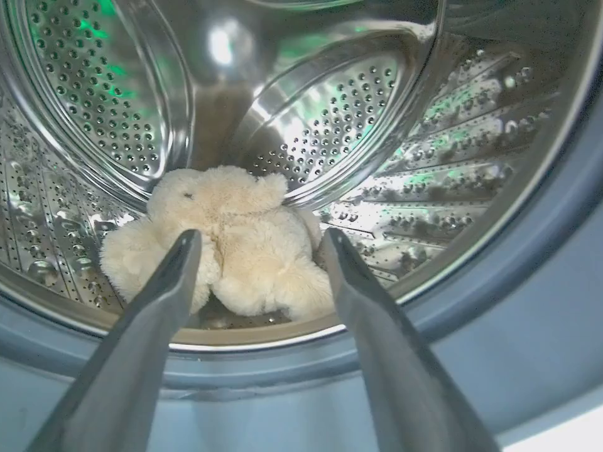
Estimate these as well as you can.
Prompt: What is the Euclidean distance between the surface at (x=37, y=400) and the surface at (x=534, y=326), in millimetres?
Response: 232

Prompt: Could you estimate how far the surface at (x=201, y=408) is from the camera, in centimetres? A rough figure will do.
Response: 17

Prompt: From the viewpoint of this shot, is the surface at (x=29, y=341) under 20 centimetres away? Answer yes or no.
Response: yes

